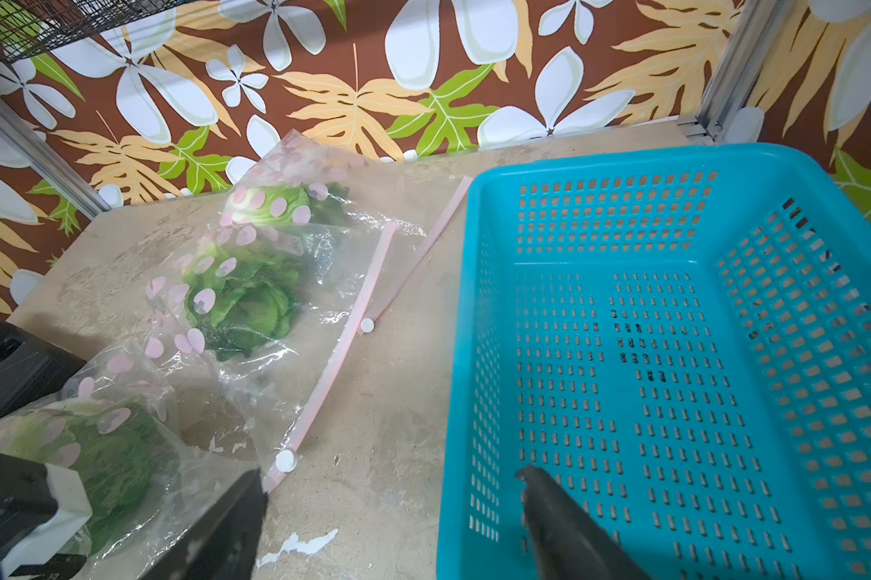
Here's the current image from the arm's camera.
Tell me how far the end effector's fingertips are from the blue basket located at (663, 365).
0.316 m away.
